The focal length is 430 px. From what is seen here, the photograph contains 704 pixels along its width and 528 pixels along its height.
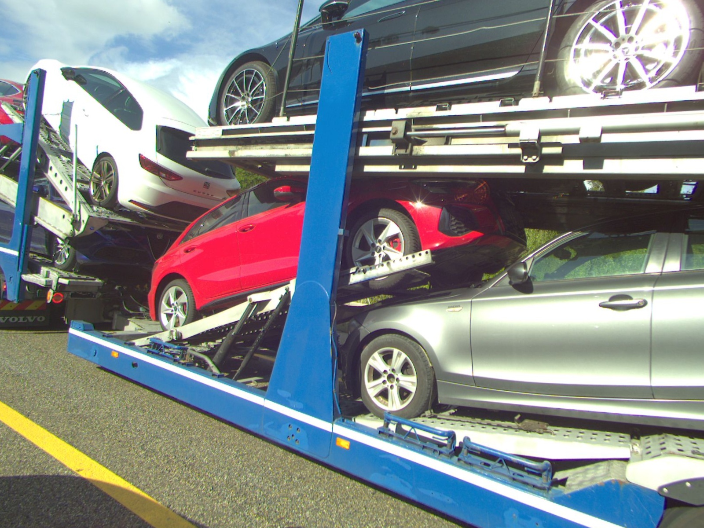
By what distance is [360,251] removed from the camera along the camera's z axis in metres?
2.97

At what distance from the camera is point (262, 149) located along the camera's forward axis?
12.4 ft

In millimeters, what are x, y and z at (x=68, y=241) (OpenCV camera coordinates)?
(-3772, -289, 6059)

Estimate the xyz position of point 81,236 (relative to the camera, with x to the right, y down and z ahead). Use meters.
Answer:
(-3.19, -0.31, 5.37)

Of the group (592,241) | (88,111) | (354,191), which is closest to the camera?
(592,241)

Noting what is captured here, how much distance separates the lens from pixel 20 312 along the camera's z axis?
20.8ft

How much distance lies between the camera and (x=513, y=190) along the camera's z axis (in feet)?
10.9

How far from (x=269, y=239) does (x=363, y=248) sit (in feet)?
4.44

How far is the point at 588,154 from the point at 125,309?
6690mm

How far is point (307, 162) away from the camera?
138 inches

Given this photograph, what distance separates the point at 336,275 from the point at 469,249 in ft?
3.10

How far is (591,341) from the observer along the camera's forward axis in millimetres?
2421

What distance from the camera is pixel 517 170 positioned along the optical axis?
2.59 meters

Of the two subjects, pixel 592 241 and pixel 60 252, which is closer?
pixel 592 241

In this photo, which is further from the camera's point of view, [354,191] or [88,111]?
[88,111]

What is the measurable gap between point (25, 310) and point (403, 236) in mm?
5954

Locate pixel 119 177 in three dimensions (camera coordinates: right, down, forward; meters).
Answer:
(-2.86, -1.02, 5.57)

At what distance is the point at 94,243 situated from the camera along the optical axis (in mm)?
5766

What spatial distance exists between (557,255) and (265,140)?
2522 millimetres

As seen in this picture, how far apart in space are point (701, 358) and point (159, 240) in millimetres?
6343

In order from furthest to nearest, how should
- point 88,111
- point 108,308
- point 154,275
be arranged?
point 154,275 → point 108,308 → point 88,111

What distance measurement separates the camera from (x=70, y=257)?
602 centimetres
